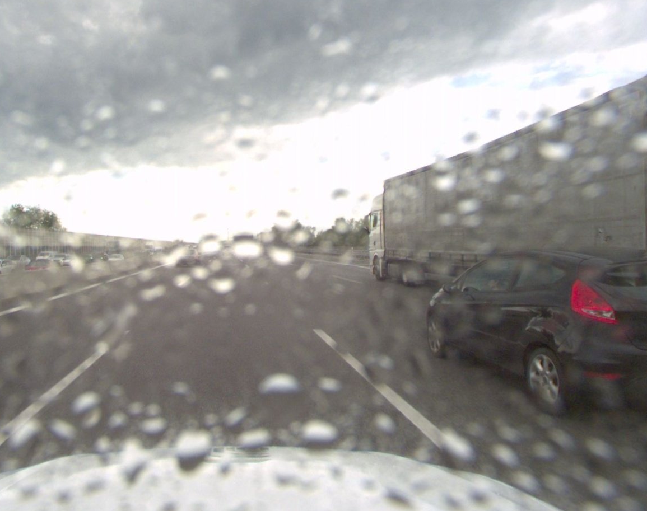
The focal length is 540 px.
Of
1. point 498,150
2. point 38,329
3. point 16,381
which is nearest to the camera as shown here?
point 16,381

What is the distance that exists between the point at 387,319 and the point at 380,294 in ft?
19.0

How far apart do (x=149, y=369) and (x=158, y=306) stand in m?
7.76

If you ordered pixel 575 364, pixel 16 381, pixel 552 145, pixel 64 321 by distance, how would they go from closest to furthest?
1. pixel 575 364
2. pixel 16 381
3. pixel 64 321
4. pixel 552 145

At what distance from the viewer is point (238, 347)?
833 cm

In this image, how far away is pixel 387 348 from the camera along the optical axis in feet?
27.5

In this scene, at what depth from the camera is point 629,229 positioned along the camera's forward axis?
9688mm

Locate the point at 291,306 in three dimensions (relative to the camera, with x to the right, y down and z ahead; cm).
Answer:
(-87, 130, 1398)

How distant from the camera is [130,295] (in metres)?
17.3

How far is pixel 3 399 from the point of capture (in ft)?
16.8

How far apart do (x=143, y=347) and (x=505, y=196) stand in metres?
9.13

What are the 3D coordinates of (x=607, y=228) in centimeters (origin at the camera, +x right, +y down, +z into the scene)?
(462, -46, 1019)

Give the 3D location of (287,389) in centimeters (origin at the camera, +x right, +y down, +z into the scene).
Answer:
(-41, 143, 590)

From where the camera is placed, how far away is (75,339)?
875 cm

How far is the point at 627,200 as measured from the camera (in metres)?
9.76

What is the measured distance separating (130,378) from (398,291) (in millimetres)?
13471

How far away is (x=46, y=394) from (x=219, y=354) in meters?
2.69

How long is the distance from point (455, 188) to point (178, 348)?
10.5 meters

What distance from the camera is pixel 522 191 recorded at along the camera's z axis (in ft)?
42.2

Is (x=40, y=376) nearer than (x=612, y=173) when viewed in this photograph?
Yes

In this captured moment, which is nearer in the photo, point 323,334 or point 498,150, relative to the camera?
point 323,334

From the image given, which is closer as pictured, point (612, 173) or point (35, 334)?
point (35, 334)

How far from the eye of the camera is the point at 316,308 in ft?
44.3
